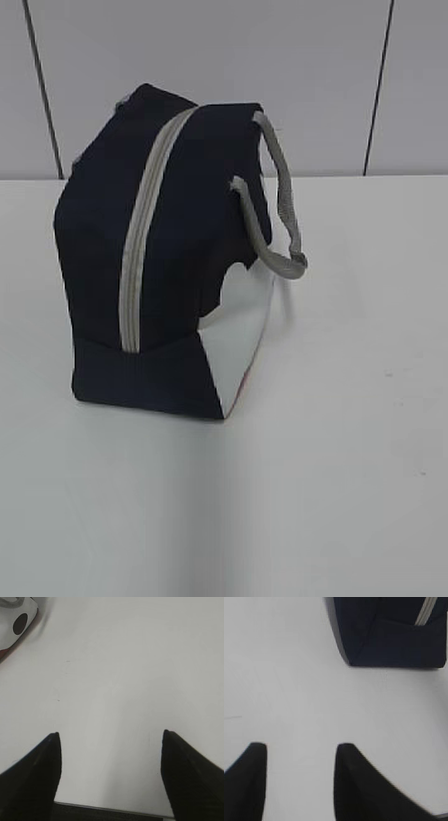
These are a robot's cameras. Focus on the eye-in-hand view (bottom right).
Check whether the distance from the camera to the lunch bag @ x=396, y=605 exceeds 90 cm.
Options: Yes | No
No
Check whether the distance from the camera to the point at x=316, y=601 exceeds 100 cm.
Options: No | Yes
No
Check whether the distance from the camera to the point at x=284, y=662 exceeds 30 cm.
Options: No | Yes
Yes
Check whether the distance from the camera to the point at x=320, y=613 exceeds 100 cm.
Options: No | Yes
No
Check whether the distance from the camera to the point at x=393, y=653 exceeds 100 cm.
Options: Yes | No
No
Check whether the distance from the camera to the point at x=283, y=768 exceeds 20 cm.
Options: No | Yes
Yes
